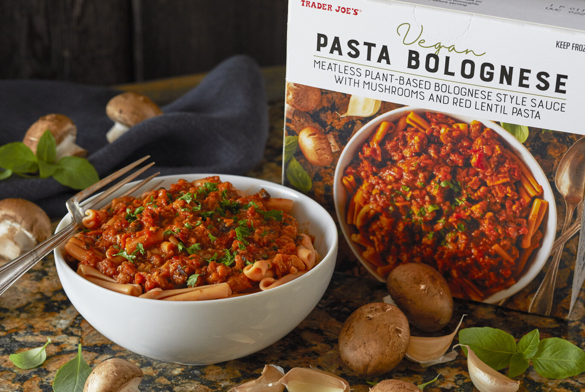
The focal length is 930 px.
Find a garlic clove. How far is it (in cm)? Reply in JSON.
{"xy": [431, 348], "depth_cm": 49.7}
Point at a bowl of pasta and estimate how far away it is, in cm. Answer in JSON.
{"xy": [199, 265], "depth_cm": 48.8}
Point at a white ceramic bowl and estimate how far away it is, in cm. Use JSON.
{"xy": [211, 317], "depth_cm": 45.5}
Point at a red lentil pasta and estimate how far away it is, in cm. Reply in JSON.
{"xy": [191, 243], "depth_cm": 49.7}
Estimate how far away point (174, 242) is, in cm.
49.6
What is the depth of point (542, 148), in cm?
49.7
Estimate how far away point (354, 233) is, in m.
0.559
